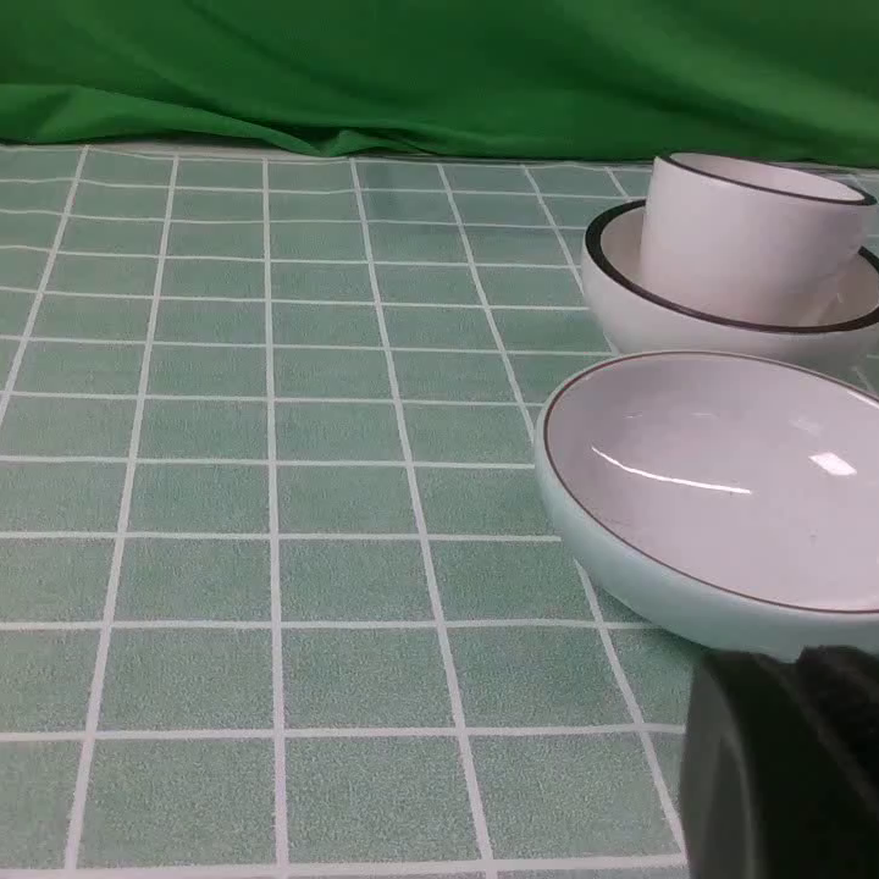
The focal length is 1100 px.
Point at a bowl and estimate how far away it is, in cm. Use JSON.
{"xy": [764, 508], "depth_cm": 36.7}
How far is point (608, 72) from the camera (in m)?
0.614
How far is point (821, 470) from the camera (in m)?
0.363
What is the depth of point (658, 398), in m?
0.377
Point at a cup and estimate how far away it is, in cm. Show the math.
Position in the image: (753, 227)
Opposite edges: (646, 218), (849, 262)
Size in the image = √((849 − 646)² + (262 − 218)²) = 208 px
True size ≈ 7.0 cm
Depth = focal length × true size / size in the image = 1100 × 7.0 / 208 = 37.0 cm
